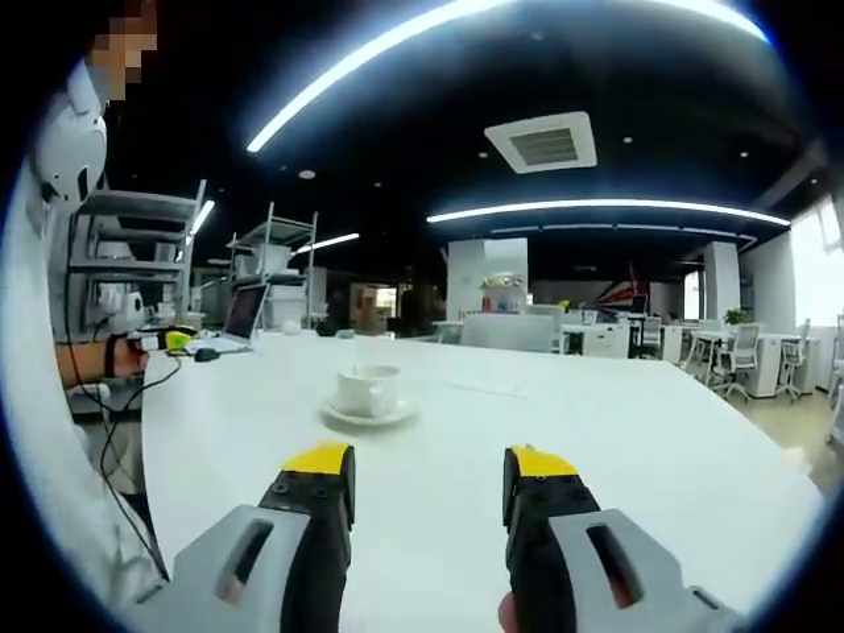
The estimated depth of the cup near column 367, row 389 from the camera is 35.4 centimeters.
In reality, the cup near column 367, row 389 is 8.6 centimeters wide.
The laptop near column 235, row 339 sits 92.5 centimeters from the camera.
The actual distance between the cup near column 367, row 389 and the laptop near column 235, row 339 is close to 89.9 centimeters.
